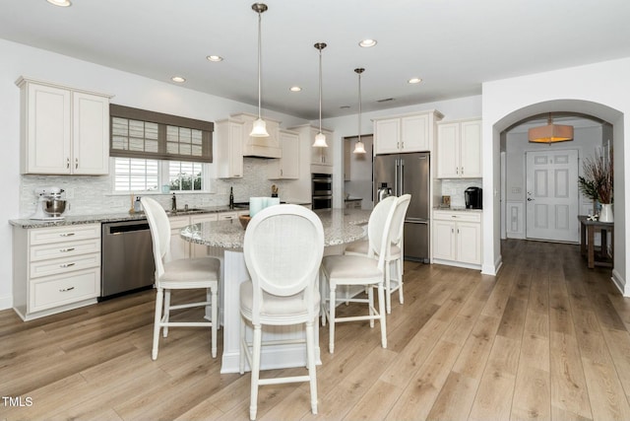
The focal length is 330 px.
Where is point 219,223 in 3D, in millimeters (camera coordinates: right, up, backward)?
(-843, -112, -2912)

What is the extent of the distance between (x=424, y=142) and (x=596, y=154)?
13.2 ft

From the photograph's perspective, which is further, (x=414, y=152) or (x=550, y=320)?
(x=414, y=152)

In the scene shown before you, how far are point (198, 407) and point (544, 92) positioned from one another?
4852 millimetres

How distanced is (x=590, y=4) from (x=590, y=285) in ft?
9.98

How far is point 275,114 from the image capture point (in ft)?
20.4

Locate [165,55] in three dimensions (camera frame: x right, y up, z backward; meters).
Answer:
(-1.60, 1.66, -3.57)

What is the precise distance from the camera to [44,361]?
2.22 m

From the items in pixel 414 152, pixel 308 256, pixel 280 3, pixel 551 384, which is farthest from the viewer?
pixel 414 152

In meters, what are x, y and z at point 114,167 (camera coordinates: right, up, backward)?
(-2.43, 0.52, -4.02)

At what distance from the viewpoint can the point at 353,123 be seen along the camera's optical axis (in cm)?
643

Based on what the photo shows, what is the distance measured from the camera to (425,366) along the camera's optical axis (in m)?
2.17

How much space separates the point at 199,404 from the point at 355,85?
415cm

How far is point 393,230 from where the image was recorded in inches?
109

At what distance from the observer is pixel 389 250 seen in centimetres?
266

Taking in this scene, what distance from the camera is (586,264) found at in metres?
4.97

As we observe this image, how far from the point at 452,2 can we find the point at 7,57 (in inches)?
161

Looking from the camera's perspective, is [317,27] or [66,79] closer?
[317,27]

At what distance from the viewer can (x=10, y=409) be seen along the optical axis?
173cm

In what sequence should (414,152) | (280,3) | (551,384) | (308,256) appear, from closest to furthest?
(308,256) < (551,384) < (280,3) < (414,152)

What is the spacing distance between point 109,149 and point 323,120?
413 cm

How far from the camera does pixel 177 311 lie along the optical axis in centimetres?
312

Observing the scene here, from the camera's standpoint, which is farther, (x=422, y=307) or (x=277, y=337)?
(x=422, y=307)
